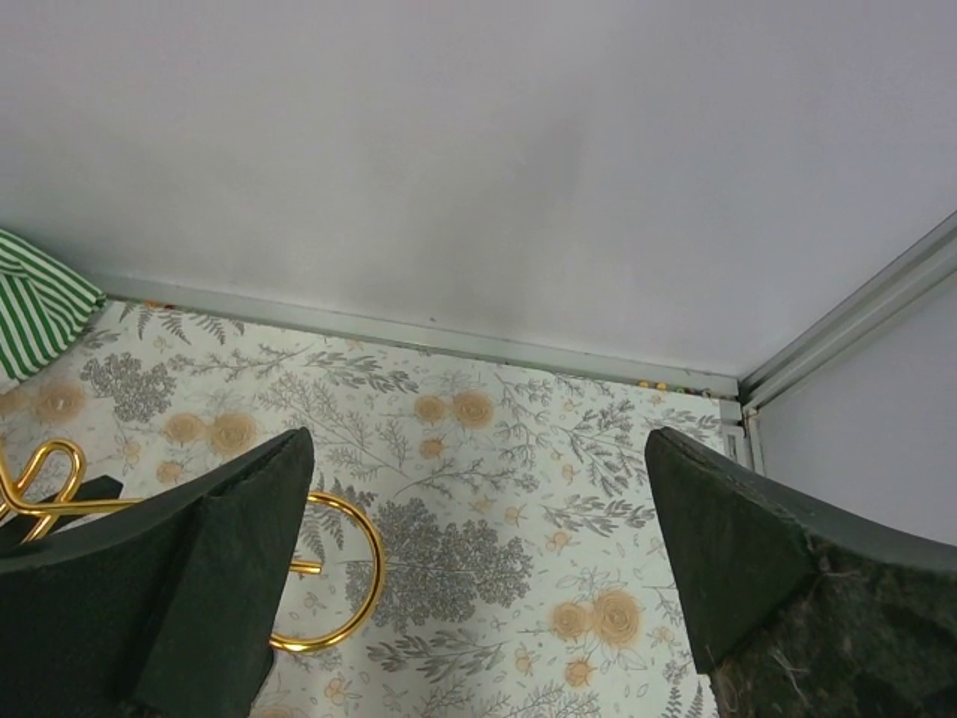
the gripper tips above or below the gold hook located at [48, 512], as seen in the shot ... Above.
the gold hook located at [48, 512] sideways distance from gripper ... Left 15 cm.
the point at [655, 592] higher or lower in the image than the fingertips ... Lower.
